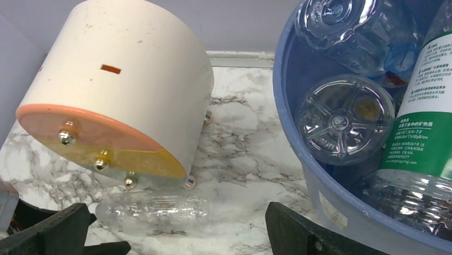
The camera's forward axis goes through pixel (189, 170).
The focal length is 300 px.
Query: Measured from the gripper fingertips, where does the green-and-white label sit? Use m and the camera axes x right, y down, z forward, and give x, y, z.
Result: (0.145, -0.032, 0.019)
